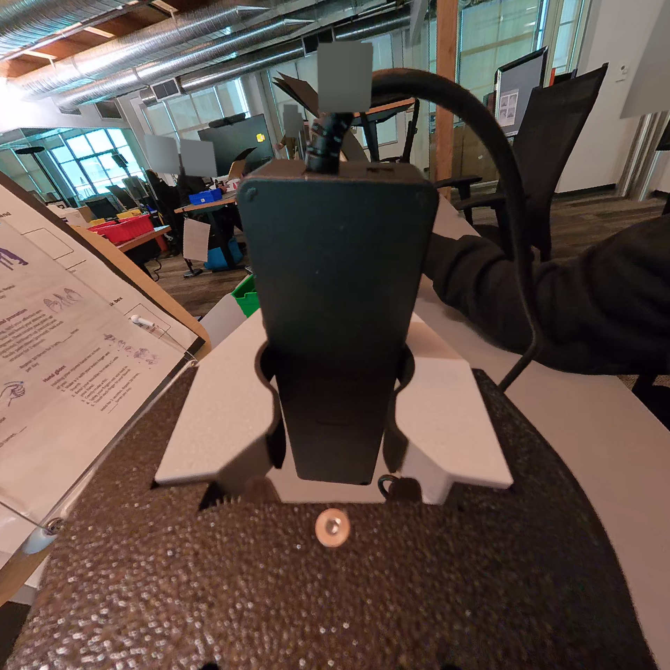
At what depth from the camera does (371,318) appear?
8.8 centimetres

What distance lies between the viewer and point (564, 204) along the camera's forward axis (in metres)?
3.162

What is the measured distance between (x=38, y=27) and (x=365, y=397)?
529.4 centimetres

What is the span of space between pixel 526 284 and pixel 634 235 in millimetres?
321

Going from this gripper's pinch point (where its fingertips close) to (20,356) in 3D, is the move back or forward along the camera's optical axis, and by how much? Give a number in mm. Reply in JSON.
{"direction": "forward", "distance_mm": 102}

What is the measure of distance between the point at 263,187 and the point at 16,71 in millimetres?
8457

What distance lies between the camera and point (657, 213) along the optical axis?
2.493 metres

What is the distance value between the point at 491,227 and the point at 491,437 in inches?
63.05

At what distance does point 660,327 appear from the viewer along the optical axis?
29.2cm

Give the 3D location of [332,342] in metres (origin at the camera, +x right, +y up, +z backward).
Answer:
(-0.001, -0.003, -0.095)

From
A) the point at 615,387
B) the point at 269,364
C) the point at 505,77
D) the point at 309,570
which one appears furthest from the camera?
the point at 505,77

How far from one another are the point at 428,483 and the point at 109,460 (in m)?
0.074

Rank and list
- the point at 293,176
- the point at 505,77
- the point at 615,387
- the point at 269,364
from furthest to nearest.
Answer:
the point at 505,77, the point at 615,387, the point at 269,364, the point at 293,176

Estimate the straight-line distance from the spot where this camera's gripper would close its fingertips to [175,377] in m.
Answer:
0.286

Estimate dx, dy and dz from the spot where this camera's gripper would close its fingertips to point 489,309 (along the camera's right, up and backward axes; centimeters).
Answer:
(23.1, 2.4, -26.6)

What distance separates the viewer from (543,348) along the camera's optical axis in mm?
374

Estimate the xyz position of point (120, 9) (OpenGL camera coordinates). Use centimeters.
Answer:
(-266.0, 403.2, -348.7)

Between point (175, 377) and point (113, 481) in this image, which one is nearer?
point (113, 481)

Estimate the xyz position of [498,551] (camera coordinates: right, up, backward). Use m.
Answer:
(0.028, -0.036, -0.047)

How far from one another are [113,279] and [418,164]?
17.913 feet

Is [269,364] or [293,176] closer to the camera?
[293,176]

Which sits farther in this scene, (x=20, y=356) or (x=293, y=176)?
(x=20, y=356)

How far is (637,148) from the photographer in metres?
2.778

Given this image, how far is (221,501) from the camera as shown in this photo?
64 millimetres

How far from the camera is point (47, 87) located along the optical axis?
4759 millimetres

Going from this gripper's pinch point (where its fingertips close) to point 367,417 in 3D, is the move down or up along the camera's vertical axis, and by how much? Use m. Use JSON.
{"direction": "down", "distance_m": 0.049}

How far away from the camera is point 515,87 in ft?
4.621
